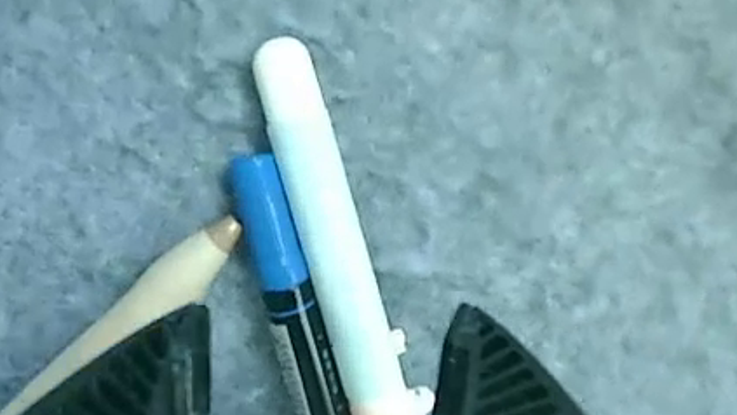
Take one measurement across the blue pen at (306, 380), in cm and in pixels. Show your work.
Physical size ≈ 1.1 cm
Endpoints: (286, 386), (336, 372)
Size in pixels = sqrt((336 - 286)^2 + (386 - 372)^2) = 52 px
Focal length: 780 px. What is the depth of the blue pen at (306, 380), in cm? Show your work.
Depth = focal length * physical size / size in pixels = 780 * 1.1 / 52 = 16.5 cm
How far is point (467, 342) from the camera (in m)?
0.12
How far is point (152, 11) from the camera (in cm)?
15.2
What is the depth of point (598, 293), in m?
0.16
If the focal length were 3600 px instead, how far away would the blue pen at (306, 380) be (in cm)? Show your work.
Depth = focal length * physical size / size in pixels = 3600 * 1.1 / 52 = 76.2 cm
